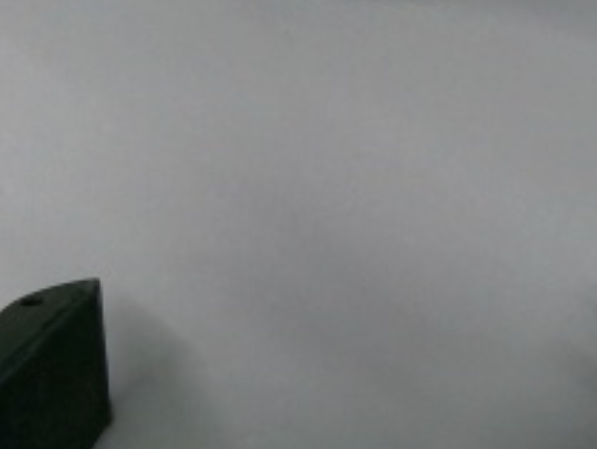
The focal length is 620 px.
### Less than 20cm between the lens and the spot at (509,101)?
Yep.

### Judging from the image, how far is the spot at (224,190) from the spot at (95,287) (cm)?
4.0cm.

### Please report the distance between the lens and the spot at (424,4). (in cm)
14.4cm.

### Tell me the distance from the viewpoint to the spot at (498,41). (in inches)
5.4in.

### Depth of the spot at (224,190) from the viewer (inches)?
4.7in.

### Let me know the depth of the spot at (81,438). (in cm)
8.0cm.

